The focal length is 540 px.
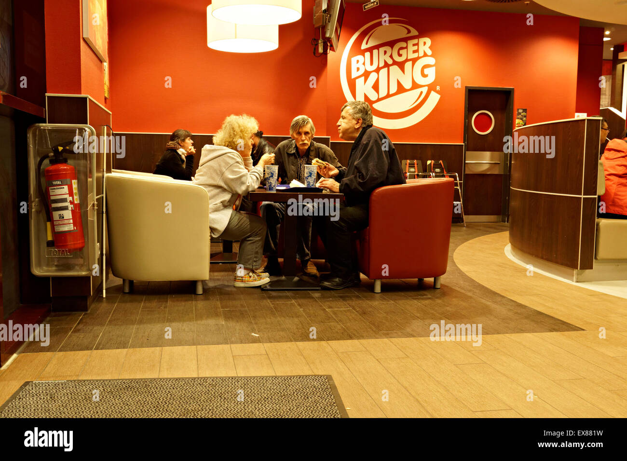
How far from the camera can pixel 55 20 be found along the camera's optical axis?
11.5 ft

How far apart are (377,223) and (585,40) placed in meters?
8.97

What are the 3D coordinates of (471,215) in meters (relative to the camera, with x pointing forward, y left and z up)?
(9.84, -2.89, 0.28)

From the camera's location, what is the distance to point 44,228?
3.45 meters

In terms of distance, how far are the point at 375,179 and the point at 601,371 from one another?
2.02 m

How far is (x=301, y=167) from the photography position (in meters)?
5.16

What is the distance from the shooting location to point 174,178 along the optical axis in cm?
578

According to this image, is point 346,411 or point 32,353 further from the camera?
point 32,353

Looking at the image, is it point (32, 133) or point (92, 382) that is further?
point (32, 133)

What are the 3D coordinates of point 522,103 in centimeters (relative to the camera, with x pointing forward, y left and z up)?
(980, -379, 231)

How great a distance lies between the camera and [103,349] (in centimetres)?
278

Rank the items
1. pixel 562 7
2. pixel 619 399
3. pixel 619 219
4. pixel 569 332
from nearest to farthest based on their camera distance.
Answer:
pixel 619 399 < pixel 569 332 < pixel 619 219 < pixel 562 7

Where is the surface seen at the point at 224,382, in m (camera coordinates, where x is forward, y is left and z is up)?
(2.36, 0.39, -0.66)

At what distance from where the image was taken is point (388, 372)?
2.52 m

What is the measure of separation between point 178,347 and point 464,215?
25.7 feet

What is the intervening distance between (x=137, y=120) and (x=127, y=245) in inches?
175

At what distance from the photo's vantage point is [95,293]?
12.6 feet

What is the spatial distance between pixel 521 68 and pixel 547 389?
8.66 meters

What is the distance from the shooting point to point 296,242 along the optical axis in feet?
14.4

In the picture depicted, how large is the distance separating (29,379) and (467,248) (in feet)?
17.5

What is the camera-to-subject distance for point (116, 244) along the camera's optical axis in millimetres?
3906

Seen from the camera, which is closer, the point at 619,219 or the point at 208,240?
the point at 208,240
